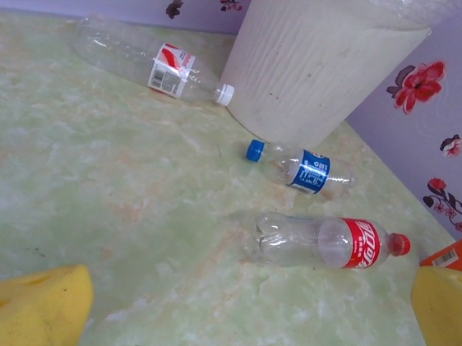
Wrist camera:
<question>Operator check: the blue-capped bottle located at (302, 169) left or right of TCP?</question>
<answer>right</answer>
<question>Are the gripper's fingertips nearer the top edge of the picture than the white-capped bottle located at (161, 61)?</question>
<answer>no</answer>
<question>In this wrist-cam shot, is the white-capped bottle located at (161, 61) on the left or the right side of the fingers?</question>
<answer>left</answer>
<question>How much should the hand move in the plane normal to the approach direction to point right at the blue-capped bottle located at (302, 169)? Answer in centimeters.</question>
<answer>right 6.8 centimeters, down 15.2 centimeters</answer>
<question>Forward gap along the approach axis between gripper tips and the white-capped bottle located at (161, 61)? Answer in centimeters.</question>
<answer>about 38.3 centimeters</answer>
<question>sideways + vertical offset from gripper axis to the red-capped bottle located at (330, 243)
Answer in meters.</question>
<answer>right 0.087 meters, down 0.183 meters</answer>
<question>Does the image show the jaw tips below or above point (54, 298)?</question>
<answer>above</answer>
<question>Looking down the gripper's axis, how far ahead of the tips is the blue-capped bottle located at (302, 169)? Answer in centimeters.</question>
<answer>about 31.2 centimeters</answer>
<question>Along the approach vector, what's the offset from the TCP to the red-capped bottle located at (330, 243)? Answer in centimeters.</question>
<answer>about 20.3 centimeters</answer>
